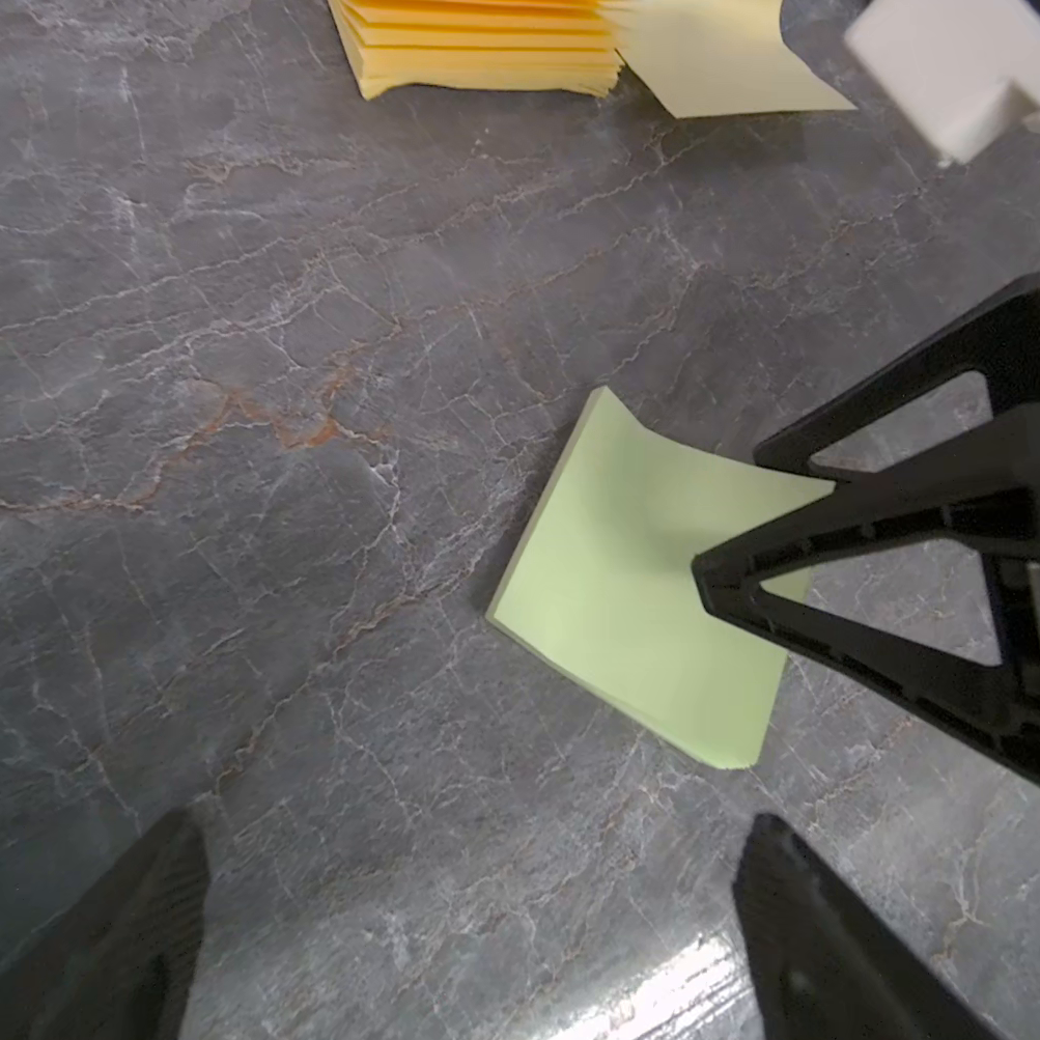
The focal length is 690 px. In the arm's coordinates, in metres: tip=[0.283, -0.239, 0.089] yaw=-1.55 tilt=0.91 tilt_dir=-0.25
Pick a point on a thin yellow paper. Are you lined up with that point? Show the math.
Thin yellow paper: pixel (705, 47)
Where the gripper would land if lowered vertically: (357, 816)
Gap right in the image ≈ 0.131 m
Gap up in the image ≈ 0.271 m
Image right, in the arm's axes = (cos(yaw), sin(yaw)) = (cos(-1.55), sin(-1.55)) = (0.021, -1.000)
Image up, in the arm's axes = (-sin(yaw), cos(yaw)) = (1.000, 0.021)
Move = gap right · image right + gap up · image up = 0.131 · (0.021, -1.000) + 0.271 · (1.000, 0.021) = (0.274, -0.125) m
Goal = tip + move = (0.283, -0.239) + (0.274, -0.125) = (0.557, -0.364) m
Distance to move = √(0.274² + (-0.125)²) = 0.301 m
Lined up (within 0.02 m)? 0.301 ≥ 0.02, so no
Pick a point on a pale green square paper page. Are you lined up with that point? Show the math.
Pale green square paper page: pixel (643, 501)
Where the gripper would land if lowered vertically: (357, 816)
Gap right in the image ≈ 0.084 m
Gap up in the image ≈ 0.081 m
Image right, in the arm's axes = (cos(yaw), sin(yaw)) = (cos(-1.55), sin(-1.55)) = (0.021, -1.000)
Image up, in the arm's axes = (-sin(yaw), cos(yaw)) = (1.000, 0.021)
Move = gap right · image right + gap up · image up = 0.084 · (0.021, -1.000) + 0.081 · (1.000, 0.021) = (0.083, -0.082) m
Goal = tip + move = (0.283, -0.239) + (0.083, -0.082) = (0.366, -0.321) m
Distance to move = √(0.083² + (-0.082)²) = 0.117 m
Lined up (within 0.02 m)? 0.117 ≥ 0.02, so no
